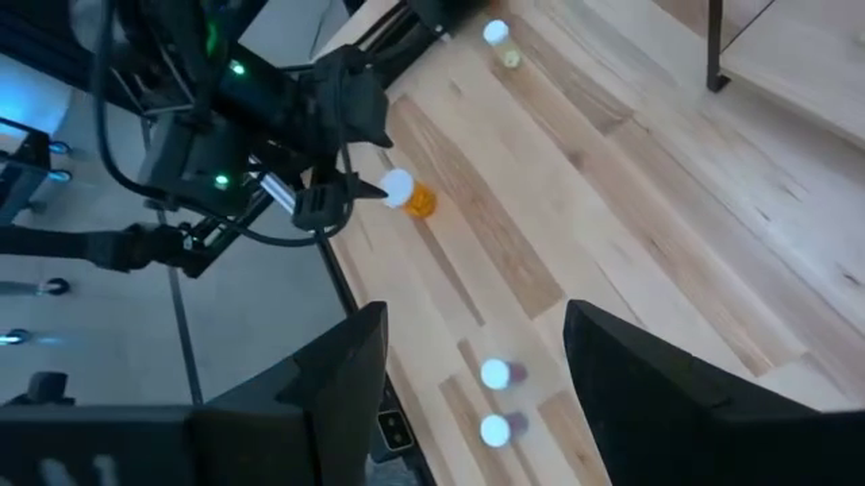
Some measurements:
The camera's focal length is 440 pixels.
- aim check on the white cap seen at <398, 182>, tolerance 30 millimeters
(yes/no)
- No.
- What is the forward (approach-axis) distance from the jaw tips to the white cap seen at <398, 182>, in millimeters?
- 409 millimeters.
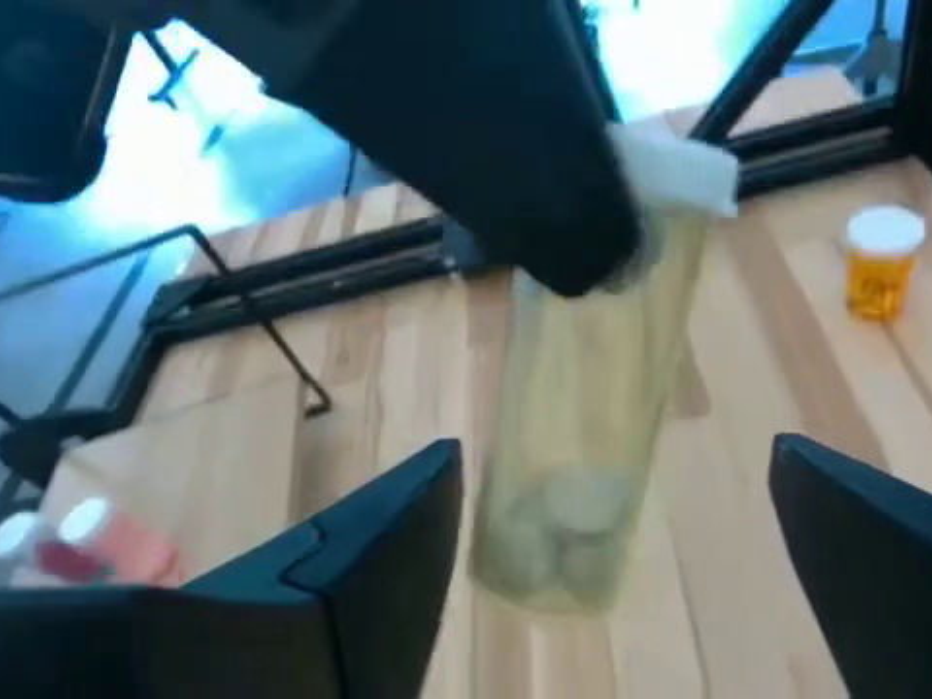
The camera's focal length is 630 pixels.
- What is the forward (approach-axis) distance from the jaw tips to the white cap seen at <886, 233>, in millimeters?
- 305 millimeters.
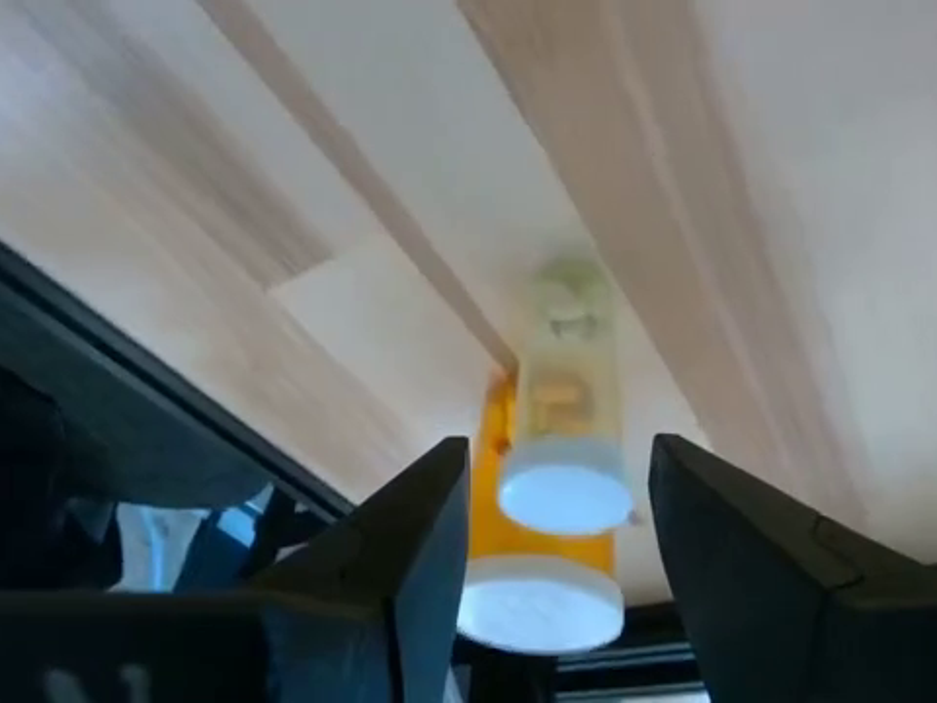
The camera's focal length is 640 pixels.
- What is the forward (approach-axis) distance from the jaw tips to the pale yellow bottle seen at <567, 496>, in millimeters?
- 20 millimeters.
